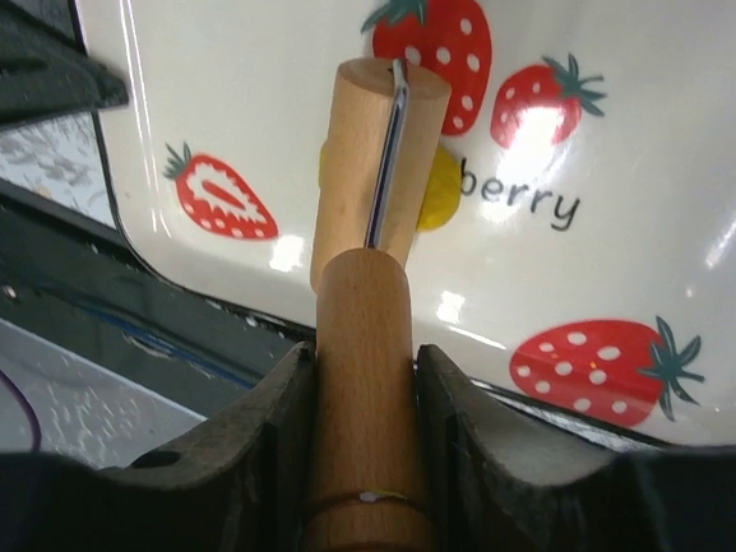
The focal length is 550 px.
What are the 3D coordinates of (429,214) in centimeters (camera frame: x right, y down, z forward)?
(2.6, -2.6, 23.2)

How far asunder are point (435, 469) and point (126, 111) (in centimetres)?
25.3

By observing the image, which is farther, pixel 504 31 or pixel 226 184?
pixel 226 184

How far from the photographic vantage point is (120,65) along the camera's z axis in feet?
0.859

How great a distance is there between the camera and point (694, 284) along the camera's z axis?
0.229 metres

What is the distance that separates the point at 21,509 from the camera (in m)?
0.032

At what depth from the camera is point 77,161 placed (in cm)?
31.6

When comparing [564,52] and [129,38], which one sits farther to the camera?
[129,38]

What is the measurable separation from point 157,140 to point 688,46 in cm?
23.6

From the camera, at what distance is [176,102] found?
0.266 metres

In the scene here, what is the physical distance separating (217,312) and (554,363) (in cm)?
20.3

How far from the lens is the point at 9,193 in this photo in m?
0.355

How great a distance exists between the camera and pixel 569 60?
19.8 centimetres

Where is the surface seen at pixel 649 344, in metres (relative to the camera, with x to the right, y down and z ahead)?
(0.130, 0.032, 0.252)

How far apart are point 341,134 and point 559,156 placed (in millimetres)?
89

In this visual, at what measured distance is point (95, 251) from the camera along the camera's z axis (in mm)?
355

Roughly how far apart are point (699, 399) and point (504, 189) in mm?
142

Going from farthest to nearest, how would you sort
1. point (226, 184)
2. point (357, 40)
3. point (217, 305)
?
point (217, 305) > point (226, 184) > point (357, 40)

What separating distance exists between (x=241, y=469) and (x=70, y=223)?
33.8 centimetres

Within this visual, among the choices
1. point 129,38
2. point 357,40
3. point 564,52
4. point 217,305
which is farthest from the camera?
point 217,305

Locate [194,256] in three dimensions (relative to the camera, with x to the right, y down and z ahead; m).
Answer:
(-0.100, -0.011, 0.318)

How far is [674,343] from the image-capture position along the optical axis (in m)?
0.247

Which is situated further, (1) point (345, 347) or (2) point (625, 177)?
(2) point (625, 177)
